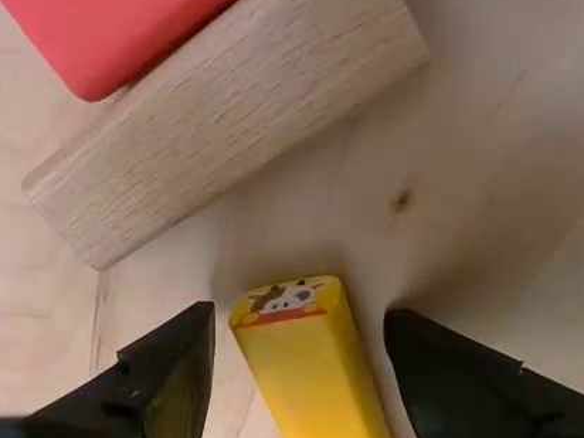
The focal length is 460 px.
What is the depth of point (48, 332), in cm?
11.4
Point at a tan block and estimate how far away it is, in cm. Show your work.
Location: (228, 118)
Opposite edges: (183, 46), (260, 167)
Size in the image = √((260 − 183)² + (167 − 46)²) = 143 px
True size ≈ 2.1 cm
Distance = focal length × true size ÷ size in the image = 460 × 2.1 ÷ 143 = 6.8 cm
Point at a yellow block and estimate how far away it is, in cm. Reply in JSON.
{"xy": [312, 380], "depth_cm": 9.5}
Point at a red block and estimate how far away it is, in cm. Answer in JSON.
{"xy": [108, 31], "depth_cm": 6.6}
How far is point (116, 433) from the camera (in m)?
0.051
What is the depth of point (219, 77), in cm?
6.8
